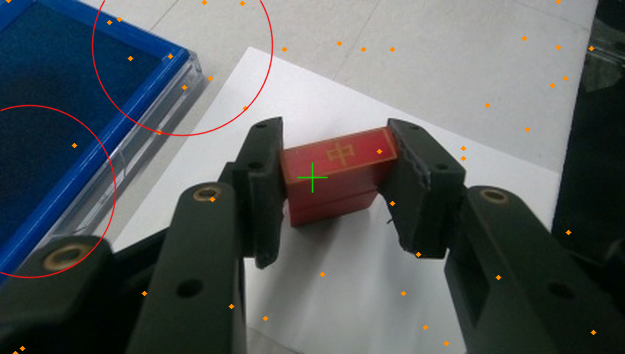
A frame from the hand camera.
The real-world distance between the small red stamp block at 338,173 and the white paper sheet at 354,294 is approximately 2 in.
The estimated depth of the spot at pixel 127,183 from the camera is 5 in.
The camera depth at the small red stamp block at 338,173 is 3 in.
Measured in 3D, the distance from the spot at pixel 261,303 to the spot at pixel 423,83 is 5 in.
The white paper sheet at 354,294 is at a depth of 5 in.
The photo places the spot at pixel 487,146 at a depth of 6 in.
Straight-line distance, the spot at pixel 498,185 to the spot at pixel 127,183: 6 in.
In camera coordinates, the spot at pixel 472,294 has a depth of 3 in.
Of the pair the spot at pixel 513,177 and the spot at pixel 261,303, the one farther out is the spot at pixel 513,177.
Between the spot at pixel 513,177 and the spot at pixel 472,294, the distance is 3 in.
